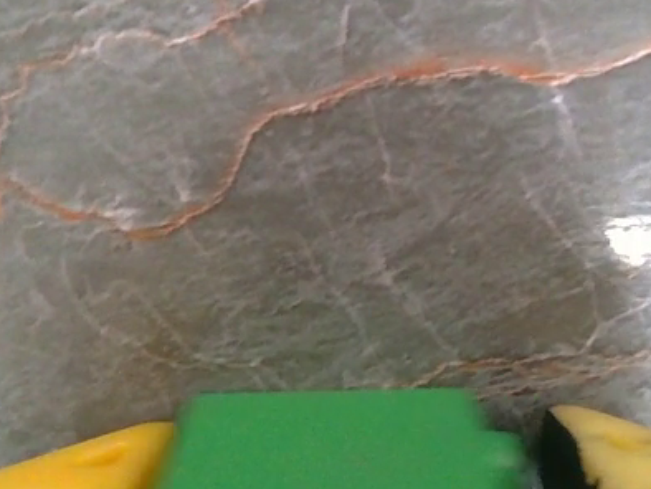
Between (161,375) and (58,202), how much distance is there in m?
0.027

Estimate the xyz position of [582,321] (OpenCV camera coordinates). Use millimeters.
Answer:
(35, 10, 87)

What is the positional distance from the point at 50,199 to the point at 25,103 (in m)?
0.012

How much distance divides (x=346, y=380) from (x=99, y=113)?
0.047 metres

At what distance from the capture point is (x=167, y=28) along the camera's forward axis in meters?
0.075

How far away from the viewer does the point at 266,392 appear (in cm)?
9.1

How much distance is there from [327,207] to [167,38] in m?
0.028

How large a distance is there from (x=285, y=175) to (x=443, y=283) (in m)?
0.025

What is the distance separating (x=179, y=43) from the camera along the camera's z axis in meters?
0.076

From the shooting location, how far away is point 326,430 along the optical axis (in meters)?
0.080

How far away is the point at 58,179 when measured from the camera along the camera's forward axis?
82 millimetres

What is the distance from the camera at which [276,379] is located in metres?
0.090

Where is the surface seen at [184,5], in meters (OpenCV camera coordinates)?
(-0.016, -0.027, 0.074)

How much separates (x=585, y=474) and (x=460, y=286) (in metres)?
0.027

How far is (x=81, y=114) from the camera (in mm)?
79

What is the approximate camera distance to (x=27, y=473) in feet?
0.253

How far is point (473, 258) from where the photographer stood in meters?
0.084

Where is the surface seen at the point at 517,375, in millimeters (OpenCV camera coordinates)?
(27, 18, 90)
